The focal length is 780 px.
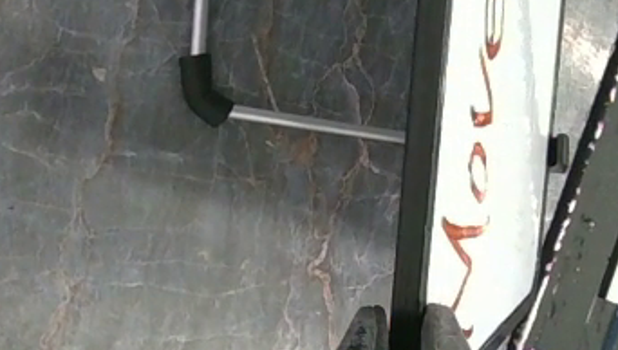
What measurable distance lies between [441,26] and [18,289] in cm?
17.5

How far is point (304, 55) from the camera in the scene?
0.982 ft

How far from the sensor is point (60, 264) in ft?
0.85

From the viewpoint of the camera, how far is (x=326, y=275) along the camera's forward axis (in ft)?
1.00

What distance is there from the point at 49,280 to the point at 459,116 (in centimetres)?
16.2

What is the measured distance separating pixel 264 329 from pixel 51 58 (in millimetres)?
118

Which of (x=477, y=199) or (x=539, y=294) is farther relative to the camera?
(x=539, y=294)

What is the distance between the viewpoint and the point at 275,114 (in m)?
0.29

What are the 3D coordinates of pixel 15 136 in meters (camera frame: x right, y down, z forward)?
(-0.088, -0.011, 0.253)

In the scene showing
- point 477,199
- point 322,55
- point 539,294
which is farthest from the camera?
point 539,294

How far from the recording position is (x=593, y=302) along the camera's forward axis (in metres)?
0.38

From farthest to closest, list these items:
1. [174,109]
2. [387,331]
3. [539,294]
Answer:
[539,294]
[174,109]
[387,331]

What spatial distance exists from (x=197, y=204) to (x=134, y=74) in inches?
1.90

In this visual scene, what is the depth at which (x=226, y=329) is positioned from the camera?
11.29 inches

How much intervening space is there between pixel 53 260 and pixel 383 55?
14.5 cm

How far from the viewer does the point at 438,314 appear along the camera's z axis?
13.2 centimetres

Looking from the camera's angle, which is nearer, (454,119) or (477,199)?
(454,119)

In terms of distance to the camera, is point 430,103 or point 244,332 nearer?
point 430,103

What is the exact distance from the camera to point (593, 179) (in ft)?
1.24

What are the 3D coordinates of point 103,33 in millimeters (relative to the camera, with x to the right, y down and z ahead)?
(-64, -45, 265)

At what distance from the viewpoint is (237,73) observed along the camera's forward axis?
28.7 centimetres

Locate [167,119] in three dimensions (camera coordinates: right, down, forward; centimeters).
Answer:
(-4.7, -1.8, 27.5)

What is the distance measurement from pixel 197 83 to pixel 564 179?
0.619ft
